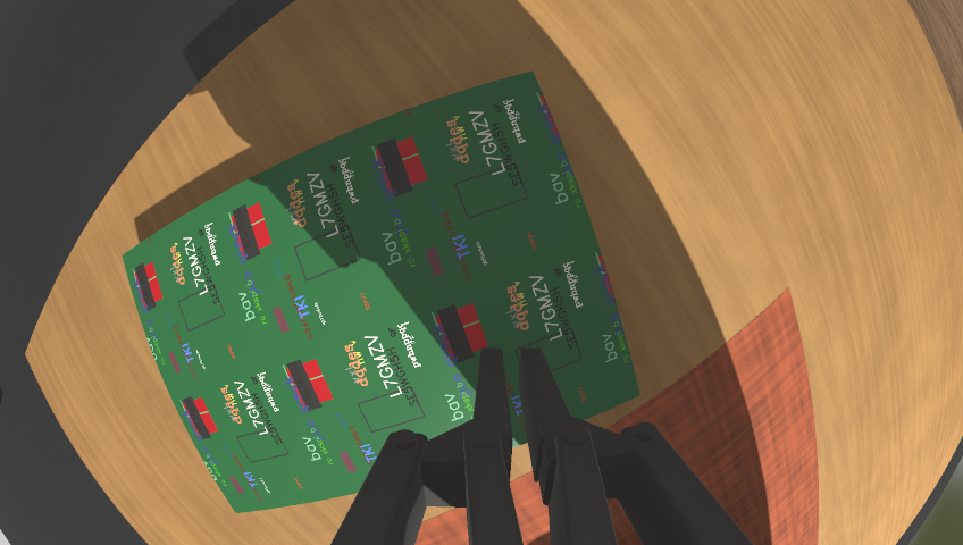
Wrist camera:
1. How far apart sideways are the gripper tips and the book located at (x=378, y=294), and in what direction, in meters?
left by 0.041 m
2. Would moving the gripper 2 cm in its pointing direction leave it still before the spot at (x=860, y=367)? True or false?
true
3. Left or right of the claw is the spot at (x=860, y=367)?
right
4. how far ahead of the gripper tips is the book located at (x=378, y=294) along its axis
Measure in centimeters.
1.5 cm
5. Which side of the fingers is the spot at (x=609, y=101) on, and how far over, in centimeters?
right by 4.3 cm
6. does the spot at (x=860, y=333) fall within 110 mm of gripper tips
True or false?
false
